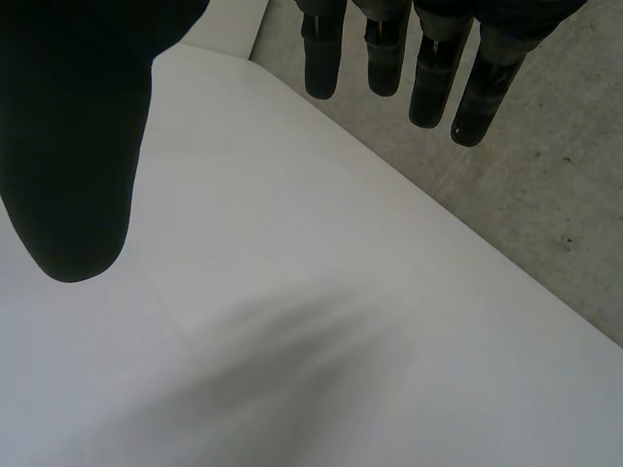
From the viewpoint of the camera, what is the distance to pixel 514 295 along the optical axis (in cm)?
51.7

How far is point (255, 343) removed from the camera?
27.0 cm

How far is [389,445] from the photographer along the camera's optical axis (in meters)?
0.254

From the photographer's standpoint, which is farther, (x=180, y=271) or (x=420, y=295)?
(x=420, y=295)

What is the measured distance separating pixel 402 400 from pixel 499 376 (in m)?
0.134

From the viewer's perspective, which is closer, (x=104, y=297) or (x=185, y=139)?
(x=104, y=297)

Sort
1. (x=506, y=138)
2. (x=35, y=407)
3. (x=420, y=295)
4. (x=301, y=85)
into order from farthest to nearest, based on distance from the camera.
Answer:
(x=301, y=85) → (x=506, y=138) → (x=420, y=295) → (x=35, y=407)

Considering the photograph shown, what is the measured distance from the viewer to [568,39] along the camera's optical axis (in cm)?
52.8

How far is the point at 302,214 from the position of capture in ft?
1.433

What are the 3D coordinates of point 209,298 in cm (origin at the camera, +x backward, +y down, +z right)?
(-28.7, 5.1, -7.4)

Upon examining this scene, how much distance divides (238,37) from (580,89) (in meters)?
0.691

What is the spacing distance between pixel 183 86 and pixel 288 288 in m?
0.430

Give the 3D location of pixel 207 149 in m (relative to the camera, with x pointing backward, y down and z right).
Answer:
(-0.467, -0.099, -0.122)

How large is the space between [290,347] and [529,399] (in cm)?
24.3

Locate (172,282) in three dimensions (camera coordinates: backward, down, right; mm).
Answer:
(-284, 39, -100)

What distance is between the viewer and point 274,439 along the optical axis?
0.223 m

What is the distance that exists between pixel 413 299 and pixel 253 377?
20.8 centimetres

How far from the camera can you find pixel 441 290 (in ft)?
1.430

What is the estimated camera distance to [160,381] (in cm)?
22.2

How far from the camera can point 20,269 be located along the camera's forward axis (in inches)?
9.59

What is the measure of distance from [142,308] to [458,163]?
56.5cm

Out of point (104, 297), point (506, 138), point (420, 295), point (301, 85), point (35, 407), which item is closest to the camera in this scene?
point (35, 407)

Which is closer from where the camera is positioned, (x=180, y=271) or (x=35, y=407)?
(x=35, y=407)
